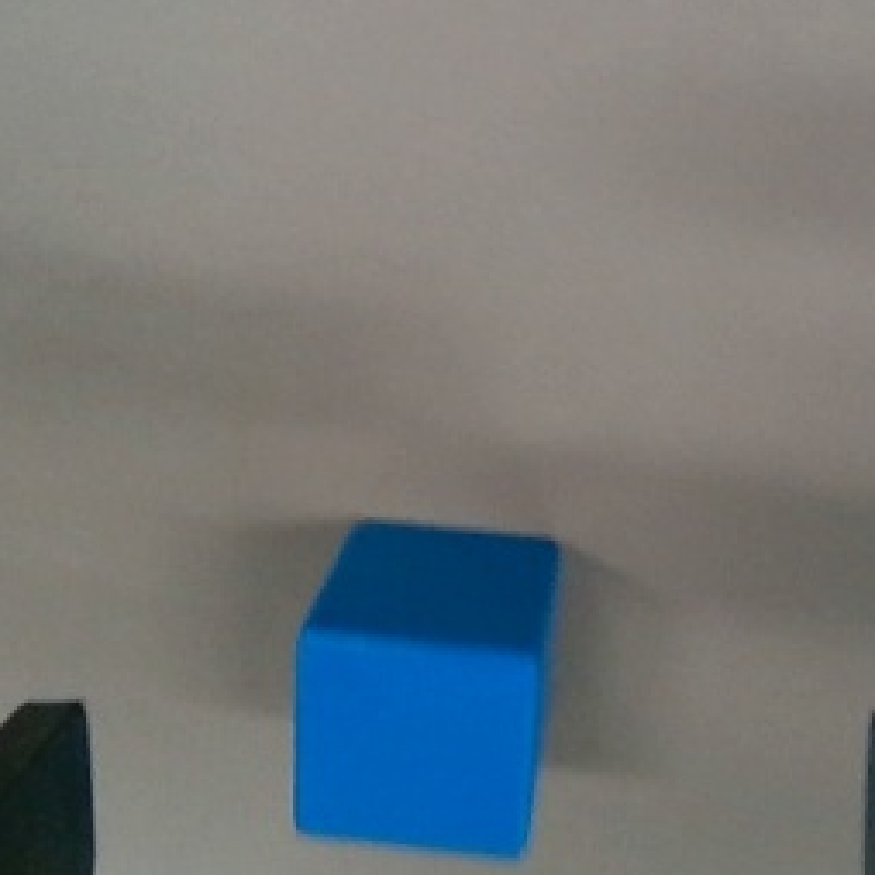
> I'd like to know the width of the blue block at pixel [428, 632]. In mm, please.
49
